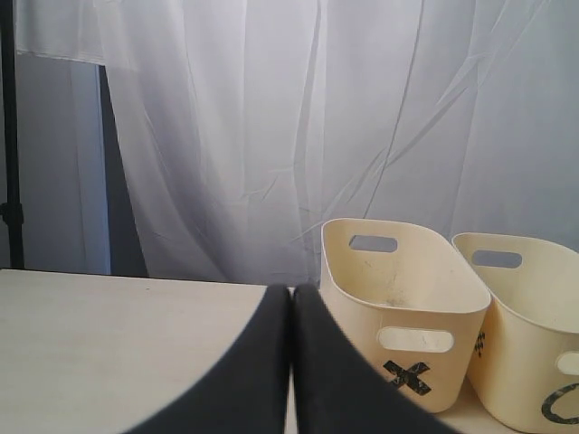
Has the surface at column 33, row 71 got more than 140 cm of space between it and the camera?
No
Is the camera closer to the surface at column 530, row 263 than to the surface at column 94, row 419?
No
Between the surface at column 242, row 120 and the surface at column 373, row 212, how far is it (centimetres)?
About 30.4 cm
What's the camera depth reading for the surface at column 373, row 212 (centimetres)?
About 85.5 cm
